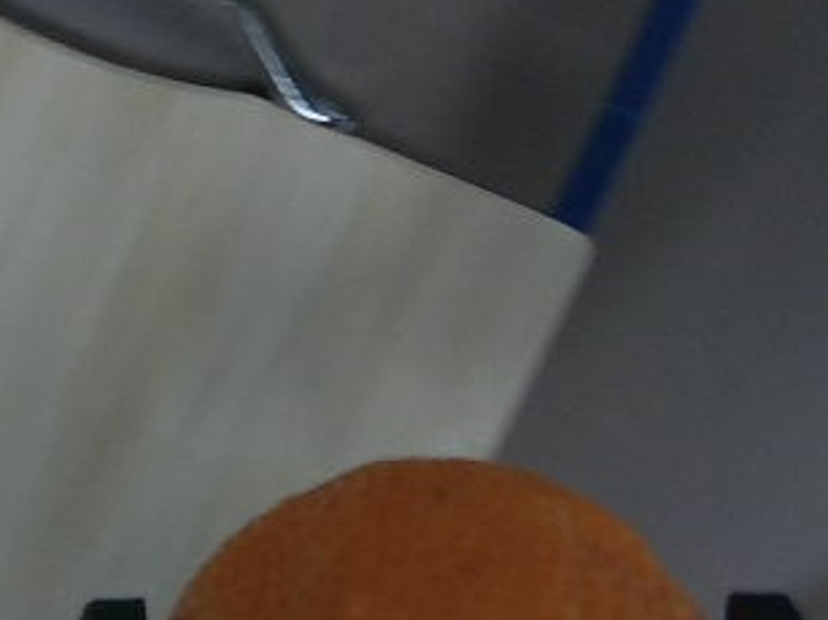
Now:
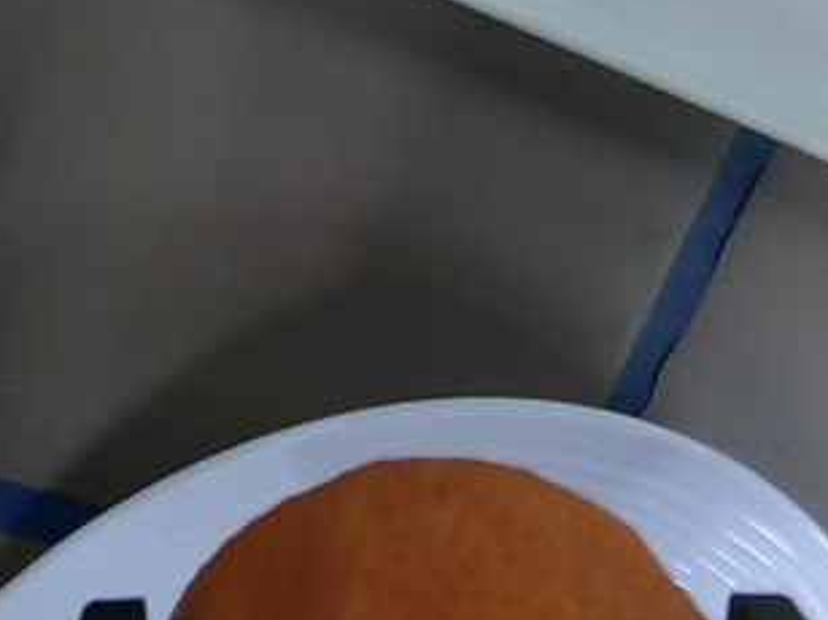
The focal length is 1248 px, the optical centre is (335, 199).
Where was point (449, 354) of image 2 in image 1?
out of view
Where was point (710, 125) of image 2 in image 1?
out of view
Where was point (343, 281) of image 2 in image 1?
out of view
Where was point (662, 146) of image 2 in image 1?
out of view
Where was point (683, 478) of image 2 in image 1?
out of view
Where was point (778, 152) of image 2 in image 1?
out of view
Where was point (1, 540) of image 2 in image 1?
out of view
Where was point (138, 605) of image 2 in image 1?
on the gripper
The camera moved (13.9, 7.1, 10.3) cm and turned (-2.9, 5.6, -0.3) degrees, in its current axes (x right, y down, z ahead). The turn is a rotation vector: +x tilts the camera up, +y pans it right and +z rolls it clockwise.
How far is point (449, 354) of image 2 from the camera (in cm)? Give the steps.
In image 1: out of view, so can't triangulate
Estimated depth ≈ 24.1 cm
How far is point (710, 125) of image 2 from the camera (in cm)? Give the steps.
In image 1: out of view, so can't triangulate
Estimated depth ≈ 24.6 cm
